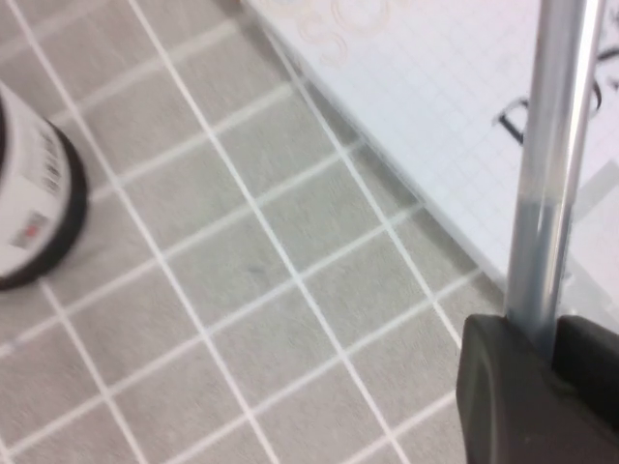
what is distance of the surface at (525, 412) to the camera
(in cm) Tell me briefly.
Relative to the camera, the surface at (525, 412) sits at a depth of 7.7 cm.
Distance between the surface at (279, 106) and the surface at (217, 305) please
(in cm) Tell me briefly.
distance from the surface at (279, 106) to the surface at (217, 305) is roughly 9.9 cm
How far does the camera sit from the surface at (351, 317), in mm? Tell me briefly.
The surface at (351, 317) has a depth from the camera of 268 mm.
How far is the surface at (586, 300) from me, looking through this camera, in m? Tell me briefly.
In this image, the depth of the surface at (586, 300) is roughly 0.266 m.
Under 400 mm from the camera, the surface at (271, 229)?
Yes
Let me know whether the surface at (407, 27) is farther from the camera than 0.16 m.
Yes
